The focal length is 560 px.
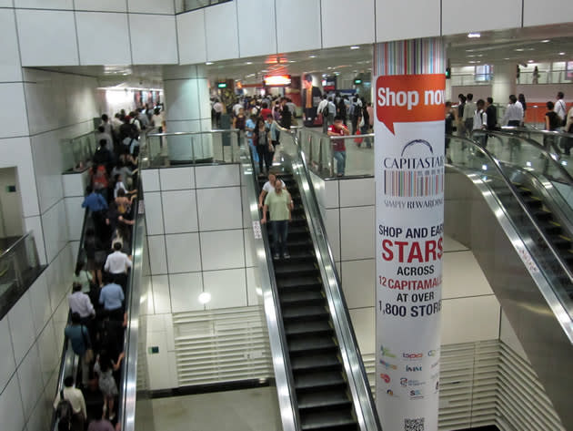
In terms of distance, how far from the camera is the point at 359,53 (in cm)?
1082

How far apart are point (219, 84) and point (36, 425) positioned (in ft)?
89.0

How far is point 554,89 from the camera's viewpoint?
28547 millimetres

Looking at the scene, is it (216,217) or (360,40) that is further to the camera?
(216,217)

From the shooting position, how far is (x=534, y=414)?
11.2 meters

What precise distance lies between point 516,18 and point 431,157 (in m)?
1.90

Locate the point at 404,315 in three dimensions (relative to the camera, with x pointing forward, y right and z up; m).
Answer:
(7.77, 1.64, -1.39)

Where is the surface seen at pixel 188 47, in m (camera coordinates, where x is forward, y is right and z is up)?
(12.36, -2.16, 3.69)

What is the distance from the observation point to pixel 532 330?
8.35 m

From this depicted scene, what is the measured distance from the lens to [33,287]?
1038cm

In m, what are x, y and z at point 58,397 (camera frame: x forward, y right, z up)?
(8.81, -3.59, -2.86)

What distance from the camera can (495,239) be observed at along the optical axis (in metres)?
9.47

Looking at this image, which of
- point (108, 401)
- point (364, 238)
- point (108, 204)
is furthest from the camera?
point (108, 204)

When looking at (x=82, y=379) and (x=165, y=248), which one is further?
(x=165, y=248)

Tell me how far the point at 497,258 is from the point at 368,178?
2.71 metres

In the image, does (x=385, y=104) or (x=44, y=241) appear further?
(x=44, y=241)

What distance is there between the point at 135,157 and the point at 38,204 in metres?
5.26

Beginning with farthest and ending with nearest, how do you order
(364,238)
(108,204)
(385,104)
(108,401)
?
(108,204), (364,238), (108,401), (385,104)

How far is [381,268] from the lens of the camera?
25.7ft

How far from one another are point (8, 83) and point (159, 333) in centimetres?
663

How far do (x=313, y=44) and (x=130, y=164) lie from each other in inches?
297

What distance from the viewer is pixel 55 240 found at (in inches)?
477

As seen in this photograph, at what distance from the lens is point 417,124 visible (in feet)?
23.3
